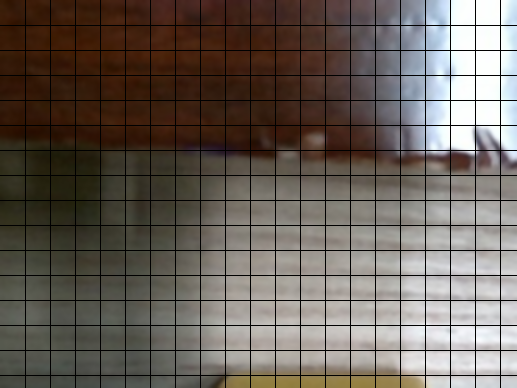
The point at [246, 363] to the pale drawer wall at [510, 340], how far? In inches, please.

2.8 inches

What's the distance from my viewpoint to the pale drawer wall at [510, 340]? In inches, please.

7.0 inches

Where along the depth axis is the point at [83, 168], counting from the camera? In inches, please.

6.8 inches

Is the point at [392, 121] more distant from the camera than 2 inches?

Yes

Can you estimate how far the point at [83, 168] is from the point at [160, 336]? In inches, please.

1.8 inches

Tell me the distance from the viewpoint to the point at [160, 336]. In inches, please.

6.9 inches

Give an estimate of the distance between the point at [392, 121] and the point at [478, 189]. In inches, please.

3.8 inches

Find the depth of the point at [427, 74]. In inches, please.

3.4 inches

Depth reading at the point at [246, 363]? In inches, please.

6.9 inches

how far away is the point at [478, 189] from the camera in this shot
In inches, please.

6.9 inches

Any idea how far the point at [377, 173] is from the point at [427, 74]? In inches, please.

3.5 inches

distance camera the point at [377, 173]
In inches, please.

6.9 inches

